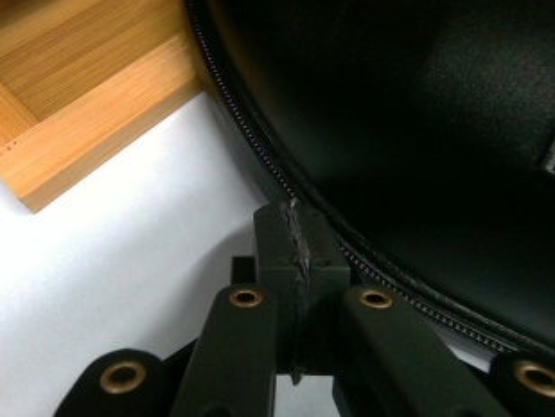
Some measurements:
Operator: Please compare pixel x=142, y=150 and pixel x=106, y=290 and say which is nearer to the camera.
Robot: pixel x=106, y=290
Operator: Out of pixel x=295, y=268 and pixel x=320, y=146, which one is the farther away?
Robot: pixel x=320, y=146
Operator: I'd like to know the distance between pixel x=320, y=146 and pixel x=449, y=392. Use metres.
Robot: 0.066
